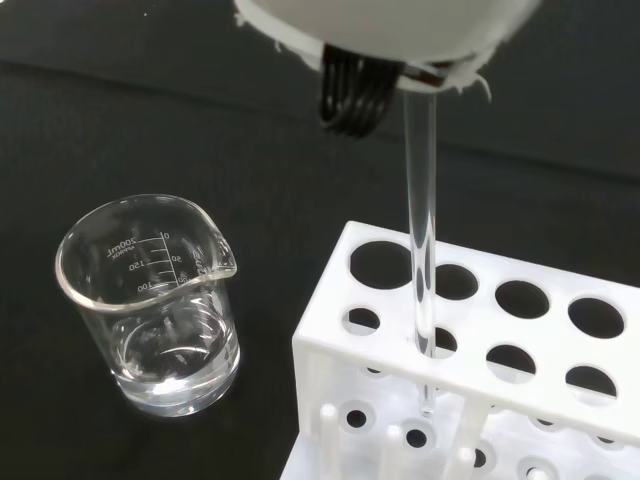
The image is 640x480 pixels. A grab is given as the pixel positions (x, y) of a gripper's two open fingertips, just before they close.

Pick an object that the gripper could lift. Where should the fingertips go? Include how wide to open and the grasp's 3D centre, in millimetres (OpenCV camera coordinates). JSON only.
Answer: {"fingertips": [[52, 324], [246, 258]], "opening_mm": 90, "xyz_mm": [-78, 22, 282]}

